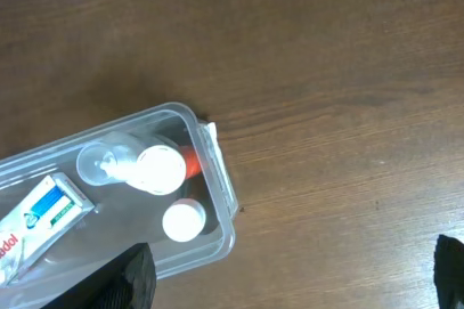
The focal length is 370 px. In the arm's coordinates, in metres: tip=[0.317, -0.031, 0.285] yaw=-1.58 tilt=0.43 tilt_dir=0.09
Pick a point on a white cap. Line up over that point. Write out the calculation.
White cap: at (185, 216)
Where the gripper would land: (293, 161)
Error right in the picture ≈ -0.081 m
Error up in the picture ≈ -0.033 m
Picture right, in the arm's axes = (cos(yaw), sin(yaw)) = (cos(-1.58), sin(-1.58)) = (-0.009, -1.000)
Picture up, in the arm's axes = (-sin(yaw), cos(yaw)) = (1.000, -0.009)
Move = error right × picture right + error up × picture up = -0.081 × (-0.009, -1.000) + (-0.033) × (1.000, -0.009) = (-0.032, 0.081) m
New position = tip + move = (0.317, -0.031) + (-0.032, 0.081) = (0.285, 0.050) m
Length of the move = √((-0.032)² + 0.081²) = 0.087 m
Lined up already (within 0.02 m)? 0.087 ≥ 0.02, so no
